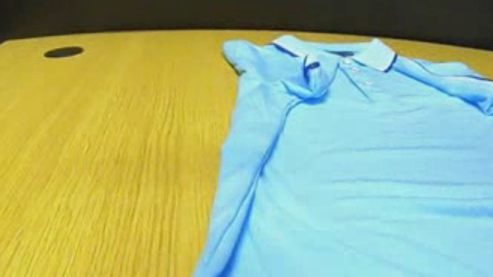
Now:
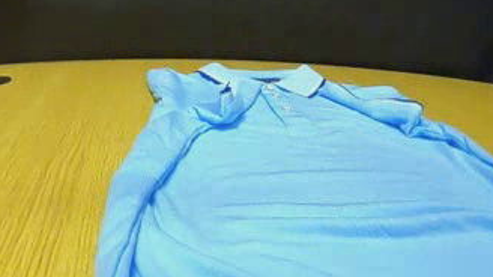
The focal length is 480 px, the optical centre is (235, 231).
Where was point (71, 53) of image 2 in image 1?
[141, 25]
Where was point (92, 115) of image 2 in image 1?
[179, 88]
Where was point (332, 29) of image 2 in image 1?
[398, 5]
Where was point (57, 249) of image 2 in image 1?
[176, 223]
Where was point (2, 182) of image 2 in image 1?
[103, 156]
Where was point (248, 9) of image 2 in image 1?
out of view
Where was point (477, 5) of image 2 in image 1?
out of view
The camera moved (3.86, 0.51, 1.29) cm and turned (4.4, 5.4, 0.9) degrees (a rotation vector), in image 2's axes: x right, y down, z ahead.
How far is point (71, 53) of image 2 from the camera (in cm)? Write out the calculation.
In image 1: (141, 25)
Lens distortion: too large to triangulate
Depth: about 64.9 cm
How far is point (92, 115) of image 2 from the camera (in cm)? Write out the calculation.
In image 1: (179, 88)
Lens distortion: too large to triangulate
Depth: about 43.3 cm
